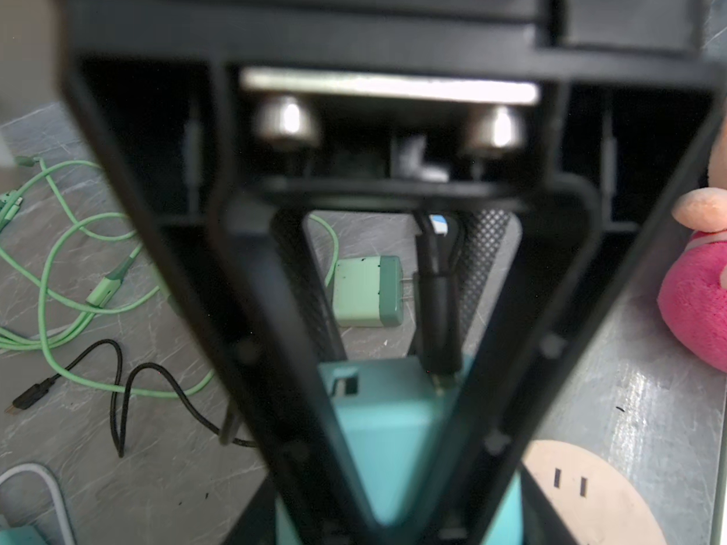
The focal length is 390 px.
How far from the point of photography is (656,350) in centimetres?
23.6

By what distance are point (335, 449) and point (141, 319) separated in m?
0.307

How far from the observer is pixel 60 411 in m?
0.302

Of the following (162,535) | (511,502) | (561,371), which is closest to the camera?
(561,371)

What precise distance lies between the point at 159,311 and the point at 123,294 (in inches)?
1.42

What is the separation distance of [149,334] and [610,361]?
320mm

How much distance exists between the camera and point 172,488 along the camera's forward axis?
26.8cm

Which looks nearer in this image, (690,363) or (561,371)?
(561,371)

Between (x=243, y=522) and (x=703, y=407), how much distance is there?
26.9 centimetres

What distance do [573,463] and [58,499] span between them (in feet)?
1.017

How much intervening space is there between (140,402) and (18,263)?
17.6cm

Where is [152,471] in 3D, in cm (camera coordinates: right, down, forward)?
(-13.1, 11.6, 27.5)

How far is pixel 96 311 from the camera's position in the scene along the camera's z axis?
309 millimetres

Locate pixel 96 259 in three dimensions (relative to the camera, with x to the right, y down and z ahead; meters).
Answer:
(-0.216, -0.012, 0.345)

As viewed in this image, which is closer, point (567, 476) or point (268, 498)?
point (268, 498)

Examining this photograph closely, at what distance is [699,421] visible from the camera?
0.219 metres

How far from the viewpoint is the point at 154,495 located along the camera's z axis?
26.9 cm

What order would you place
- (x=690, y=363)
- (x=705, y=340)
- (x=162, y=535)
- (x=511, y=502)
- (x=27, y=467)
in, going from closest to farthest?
(x=511, y=502) → (x=705, y=340) → (x=690, y=363) → (x=162, y=535) → (x=27, y=467)

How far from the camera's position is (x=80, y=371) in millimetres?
311

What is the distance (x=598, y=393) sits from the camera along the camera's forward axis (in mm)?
235

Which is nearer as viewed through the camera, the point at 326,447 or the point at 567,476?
the point at 326,447

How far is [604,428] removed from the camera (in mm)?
228

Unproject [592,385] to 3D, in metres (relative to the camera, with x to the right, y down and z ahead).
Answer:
(0.143, 0.065, 0.237)
